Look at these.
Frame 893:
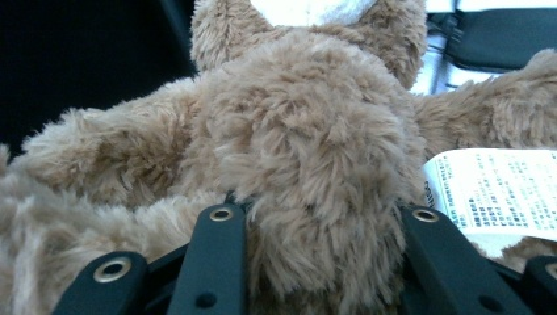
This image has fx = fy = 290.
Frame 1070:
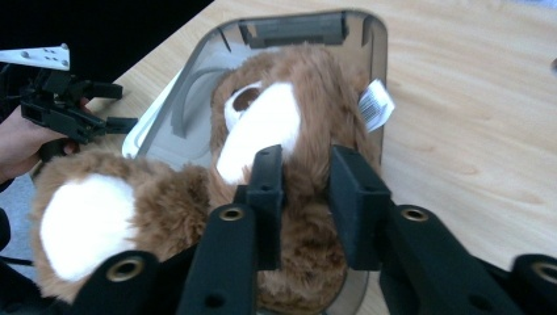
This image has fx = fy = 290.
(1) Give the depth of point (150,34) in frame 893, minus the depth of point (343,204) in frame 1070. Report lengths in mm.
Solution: 1218
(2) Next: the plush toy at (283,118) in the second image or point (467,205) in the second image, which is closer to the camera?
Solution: plush toy at (283,118) in the second image
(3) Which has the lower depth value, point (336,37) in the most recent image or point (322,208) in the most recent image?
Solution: point (322,208) in the most recent image
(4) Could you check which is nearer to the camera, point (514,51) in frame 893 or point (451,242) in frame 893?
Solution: point (451,242) in frame 893
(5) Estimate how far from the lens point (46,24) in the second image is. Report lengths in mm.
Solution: 960
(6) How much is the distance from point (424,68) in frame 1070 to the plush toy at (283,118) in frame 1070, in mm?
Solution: 293
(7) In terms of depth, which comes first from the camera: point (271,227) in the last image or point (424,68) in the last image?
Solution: point (271,227) in the last image
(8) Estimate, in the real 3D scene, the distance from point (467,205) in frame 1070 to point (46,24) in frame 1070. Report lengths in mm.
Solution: 1284
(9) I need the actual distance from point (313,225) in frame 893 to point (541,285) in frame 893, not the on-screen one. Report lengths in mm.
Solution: 46
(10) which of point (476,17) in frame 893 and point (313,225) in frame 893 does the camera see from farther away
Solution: point (476,17) in frame 893
